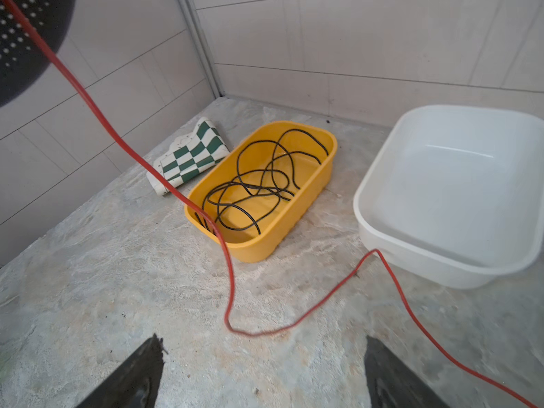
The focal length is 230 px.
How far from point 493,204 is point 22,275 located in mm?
812

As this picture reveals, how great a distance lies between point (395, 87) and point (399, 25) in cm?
8.7

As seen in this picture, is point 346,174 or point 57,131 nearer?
point 346,174

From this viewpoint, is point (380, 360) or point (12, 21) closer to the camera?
point (380, 360)

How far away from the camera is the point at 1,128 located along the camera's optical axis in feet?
1.512

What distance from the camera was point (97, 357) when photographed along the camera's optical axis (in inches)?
11.80

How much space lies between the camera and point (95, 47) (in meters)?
0.535

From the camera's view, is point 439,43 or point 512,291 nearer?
point 512,291

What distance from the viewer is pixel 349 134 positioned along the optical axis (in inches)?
18.77

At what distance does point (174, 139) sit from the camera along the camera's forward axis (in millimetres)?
632

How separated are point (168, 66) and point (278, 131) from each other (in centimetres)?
43.2

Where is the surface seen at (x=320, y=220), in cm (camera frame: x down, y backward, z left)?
(2.6, -36.2, -7.3)

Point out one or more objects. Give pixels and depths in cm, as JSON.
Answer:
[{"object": "white bin", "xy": [427, 264], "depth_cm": 24.1}]

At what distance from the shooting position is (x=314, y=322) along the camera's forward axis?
0.895 ft

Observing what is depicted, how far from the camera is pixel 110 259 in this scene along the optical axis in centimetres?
41.0

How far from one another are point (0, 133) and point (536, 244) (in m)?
0.845

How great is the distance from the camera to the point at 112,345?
0.307 metres

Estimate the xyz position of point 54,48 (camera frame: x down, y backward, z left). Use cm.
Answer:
(-8.2, -13.1, 12.2)
